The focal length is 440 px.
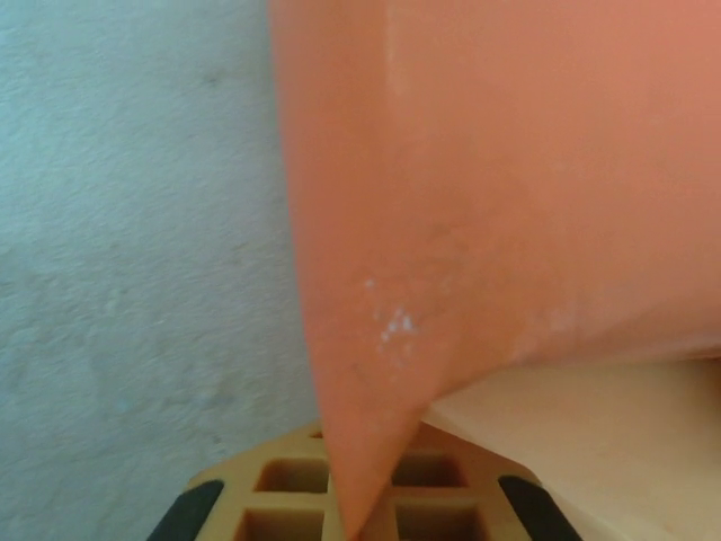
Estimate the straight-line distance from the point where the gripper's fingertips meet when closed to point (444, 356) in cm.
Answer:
2.7

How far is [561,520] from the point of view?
5.4 cm

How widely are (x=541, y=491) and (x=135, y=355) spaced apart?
0.082m

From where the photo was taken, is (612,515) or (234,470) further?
(612,515)

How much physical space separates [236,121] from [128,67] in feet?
0.098

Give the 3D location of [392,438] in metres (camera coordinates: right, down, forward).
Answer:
(0.006, 0.030, 0.077)

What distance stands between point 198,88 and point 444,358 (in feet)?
0.301

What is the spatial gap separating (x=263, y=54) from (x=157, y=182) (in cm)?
4.5

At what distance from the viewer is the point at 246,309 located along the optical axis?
0.334ft

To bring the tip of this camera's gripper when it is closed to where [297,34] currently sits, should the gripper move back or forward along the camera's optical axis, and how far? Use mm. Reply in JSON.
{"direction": "forward", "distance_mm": 25}

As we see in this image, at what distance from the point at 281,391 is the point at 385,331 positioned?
0.091 ft

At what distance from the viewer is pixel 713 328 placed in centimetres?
12.0

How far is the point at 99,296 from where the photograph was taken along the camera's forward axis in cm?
9.6

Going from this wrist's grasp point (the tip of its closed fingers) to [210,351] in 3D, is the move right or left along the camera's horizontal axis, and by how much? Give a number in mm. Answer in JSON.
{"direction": "left", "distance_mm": 34}

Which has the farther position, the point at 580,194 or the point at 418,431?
the point at 580,194

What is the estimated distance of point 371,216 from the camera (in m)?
0.112

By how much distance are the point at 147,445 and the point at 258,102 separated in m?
0.086

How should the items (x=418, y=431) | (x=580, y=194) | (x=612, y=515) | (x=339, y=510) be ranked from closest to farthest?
(x=339, y=510) < (x=418, y=431) < (x=612, y=515) < (x=580, y=194)

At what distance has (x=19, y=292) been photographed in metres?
0.094

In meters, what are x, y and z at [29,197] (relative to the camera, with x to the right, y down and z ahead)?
(-0.074, -0.016, 0.098)

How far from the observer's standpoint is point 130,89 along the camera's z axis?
108 millimetres

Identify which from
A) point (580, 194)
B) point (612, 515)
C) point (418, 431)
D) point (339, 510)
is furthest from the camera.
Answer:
point (580, 194)

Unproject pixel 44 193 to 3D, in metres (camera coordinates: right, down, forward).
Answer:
(-0.071, -0.017, 0.099)

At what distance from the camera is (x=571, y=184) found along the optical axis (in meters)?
0.122

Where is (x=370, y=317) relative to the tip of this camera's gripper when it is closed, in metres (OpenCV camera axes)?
(0.003, -0.022, 0.012)

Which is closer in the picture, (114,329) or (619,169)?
(114,329)

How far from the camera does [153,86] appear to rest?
0.360 ft
